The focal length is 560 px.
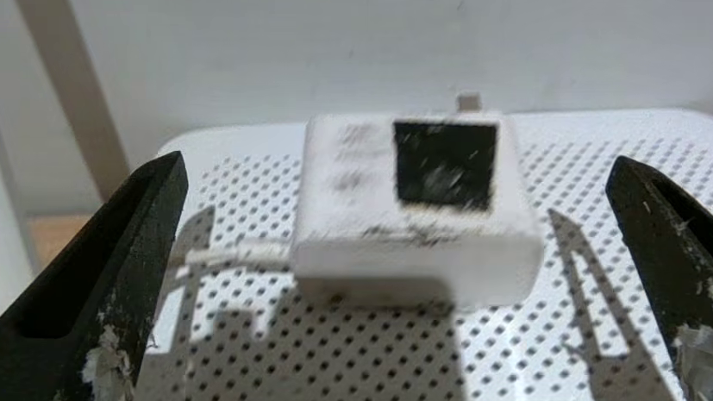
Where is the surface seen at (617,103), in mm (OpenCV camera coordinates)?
(90, -33, 194)

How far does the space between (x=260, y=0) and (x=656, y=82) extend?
134mm

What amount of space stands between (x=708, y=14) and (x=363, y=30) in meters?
0.107

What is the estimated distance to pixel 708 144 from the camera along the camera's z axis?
0.181 meters

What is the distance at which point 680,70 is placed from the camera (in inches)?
7.26

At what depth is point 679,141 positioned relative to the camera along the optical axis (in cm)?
18.3

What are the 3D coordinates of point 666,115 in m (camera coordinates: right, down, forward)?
(0.105, -0.029, 0.191)

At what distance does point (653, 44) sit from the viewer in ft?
0.579

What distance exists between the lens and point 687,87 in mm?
190

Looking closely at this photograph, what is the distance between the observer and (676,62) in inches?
7.17

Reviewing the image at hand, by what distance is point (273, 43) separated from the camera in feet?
0.618

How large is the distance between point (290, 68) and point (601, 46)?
102 mm

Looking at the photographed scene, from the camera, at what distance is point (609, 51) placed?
17.8 centimetres

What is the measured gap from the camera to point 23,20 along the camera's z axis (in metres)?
0.150

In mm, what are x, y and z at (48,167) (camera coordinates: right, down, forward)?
(-104, -11, 187)
